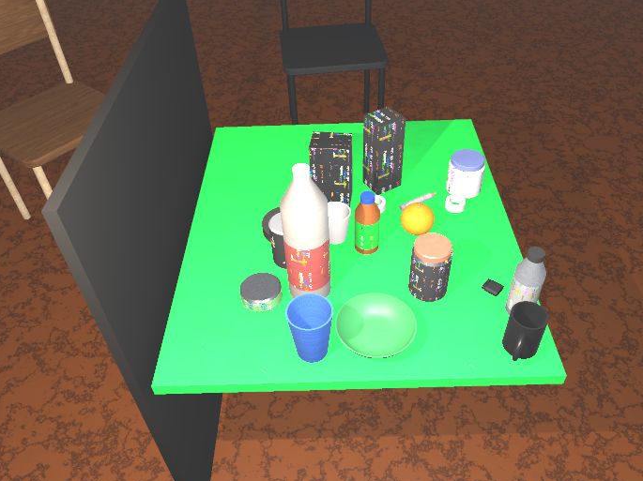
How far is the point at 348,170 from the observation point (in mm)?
1288

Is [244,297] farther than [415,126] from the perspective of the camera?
No

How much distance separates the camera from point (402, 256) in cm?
124.8

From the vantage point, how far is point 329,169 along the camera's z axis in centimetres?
129.4

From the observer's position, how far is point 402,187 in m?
1.43

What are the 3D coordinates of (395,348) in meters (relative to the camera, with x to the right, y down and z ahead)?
(0.139, 0.202, 1.060)

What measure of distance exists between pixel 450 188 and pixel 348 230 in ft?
0.92

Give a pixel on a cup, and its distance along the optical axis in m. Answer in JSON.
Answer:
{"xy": [338, 227], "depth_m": 1.239}

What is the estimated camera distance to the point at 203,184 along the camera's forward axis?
1.47m

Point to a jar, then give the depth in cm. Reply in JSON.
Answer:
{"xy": [466, 173], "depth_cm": 132.9}

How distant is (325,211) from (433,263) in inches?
9.20

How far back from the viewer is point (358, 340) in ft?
3.55

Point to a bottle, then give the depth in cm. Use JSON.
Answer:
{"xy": [528, 278], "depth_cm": 103.3}

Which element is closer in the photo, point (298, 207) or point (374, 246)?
point (298, 207)

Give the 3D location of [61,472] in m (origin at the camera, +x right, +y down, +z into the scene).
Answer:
(-0.720, 0.642, 1.580)

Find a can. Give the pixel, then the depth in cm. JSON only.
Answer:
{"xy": [261, 292], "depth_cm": 114.1}

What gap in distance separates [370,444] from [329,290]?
649 millimetres

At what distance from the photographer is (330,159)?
4.184 ft

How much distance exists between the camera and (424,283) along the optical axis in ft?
3.64

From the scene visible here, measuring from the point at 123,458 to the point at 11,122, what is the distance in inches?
50.31

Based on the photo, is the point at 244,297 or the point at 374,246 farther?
the point at 374,246
